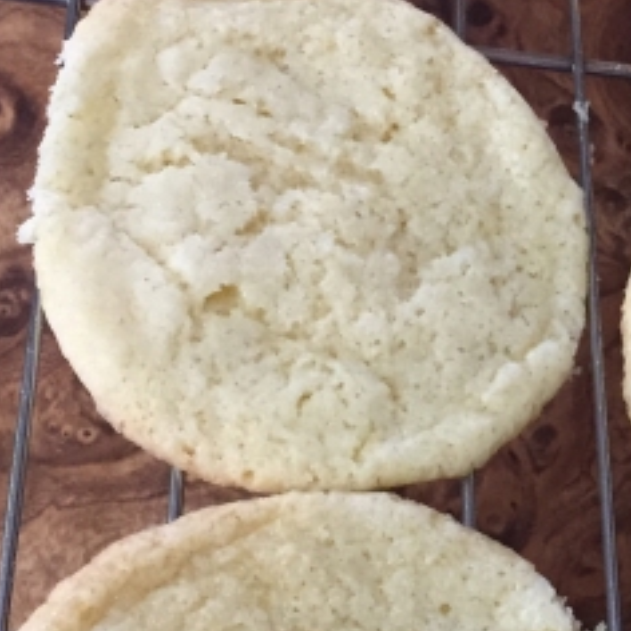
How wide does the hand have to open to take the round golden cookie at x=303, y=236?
About 8.3 cm.
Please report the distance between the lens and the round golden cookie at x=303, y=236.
It's 34.1 cm away.
